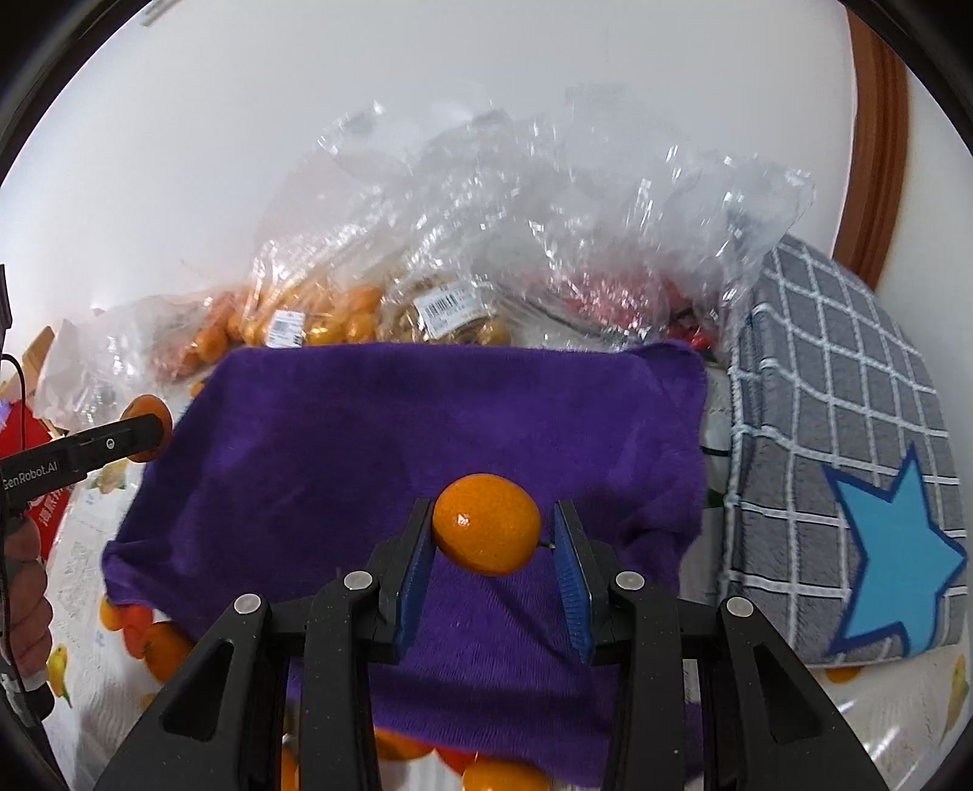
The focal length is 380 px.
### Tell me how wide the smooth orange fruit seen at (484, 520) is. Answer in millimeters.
33 mm.

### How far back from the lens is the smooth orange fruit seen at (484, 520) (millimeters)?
105 mm.

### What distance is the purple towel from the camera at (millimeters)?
227 mm.

